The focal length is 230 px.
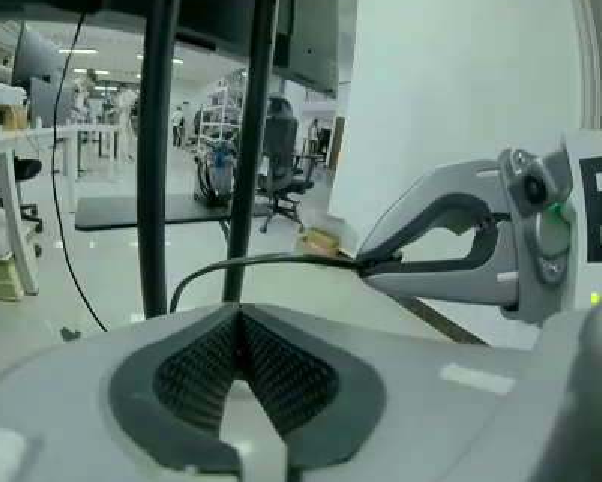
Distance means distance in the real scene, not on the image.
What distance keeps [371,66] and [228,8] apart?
4.417 ft

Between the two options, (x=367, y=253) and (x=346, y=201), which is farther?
(x=346, y=201)

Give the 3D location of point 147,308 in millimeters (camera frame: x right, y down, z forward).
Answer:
(-286, 146, 375)

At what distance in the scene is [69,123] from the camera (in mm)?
897

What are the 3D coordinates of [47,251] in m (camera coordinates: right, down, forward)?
(-1.474, 0.152, 0.829)

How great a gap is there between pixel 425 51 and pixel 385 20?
40.0cm

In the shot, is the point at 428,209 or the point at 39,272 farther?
the point at 39,272

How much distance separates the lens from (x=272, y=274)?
143.7 cm

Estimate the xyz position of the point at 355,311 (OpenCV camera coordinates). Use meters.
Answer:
(0.302, 0.387, 1.292)

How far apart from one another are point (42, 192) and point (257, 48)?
109.76 inches

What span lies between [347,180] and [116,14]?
1.575 m

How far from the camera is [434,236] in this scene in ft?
4.073

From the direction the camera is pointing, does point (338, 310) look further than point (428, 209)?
Yes

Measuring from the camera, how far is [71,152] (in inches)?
46.07

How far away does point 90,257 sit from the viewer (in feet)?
3.236

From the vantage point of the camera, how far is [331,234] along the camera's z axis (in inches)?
67.41

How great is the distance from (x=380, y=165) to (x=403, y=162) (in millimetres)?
151

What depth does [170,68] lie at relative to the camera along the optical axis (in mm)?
233

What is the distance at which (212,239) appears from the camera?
166.3 cm

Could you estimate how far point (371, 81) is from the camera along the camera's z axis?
1.310m

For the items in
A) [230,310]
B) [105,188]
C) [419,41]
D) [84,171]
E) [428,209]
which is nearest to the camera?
[230,310]

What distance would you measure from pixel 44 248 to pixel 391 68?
97.59 inches

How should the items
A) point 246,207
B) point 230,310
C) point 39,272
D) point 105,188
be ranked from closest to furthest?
1. point 230,310
2. point 246,207
3. point 39,272
4. point 105,188
